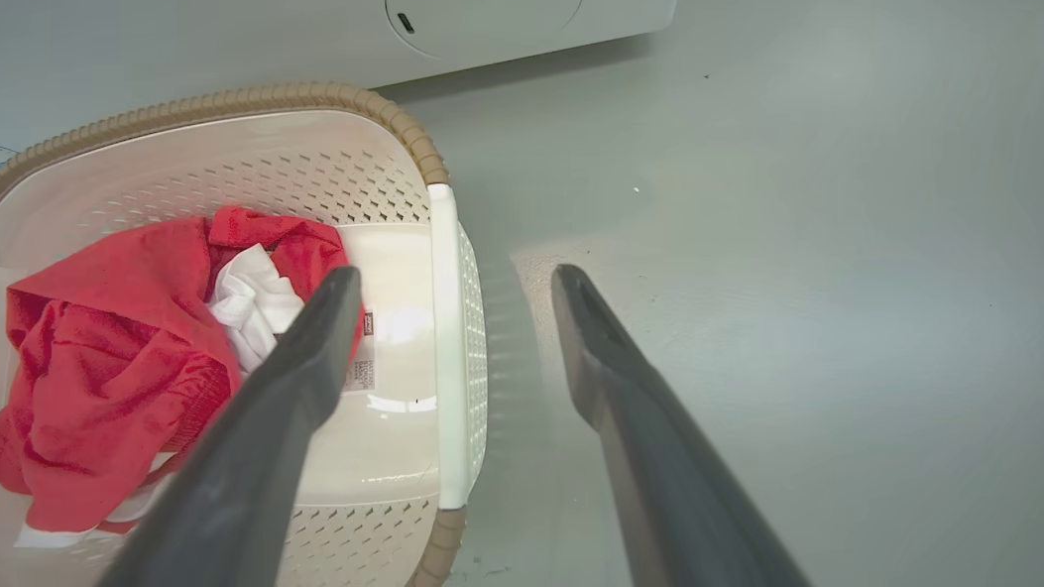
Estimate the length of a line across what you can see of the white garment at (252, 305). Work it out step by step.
Real span ~ 4.4 cm
Edges: (225, 328), (286, 278)
Span in pixels = sqrt((286 - 225)**2 + (328 - 278)**2) = 79 px
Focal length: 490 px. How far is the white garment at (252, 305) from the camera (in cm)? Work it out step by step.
Depth = focal length * real span / span in pixels = 490 * 4.4 / 79 = 27.3 cm
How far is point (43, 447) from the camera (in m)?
0.234
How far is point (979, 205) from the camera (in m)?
0.246
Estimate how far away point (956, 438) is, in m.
0.229
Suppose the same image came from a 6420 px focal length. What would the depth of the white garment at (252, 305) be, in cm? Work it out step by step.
Depth = focal length * real span / span in pixels = 6420 * 4.4 / 79 = 357.6 cm
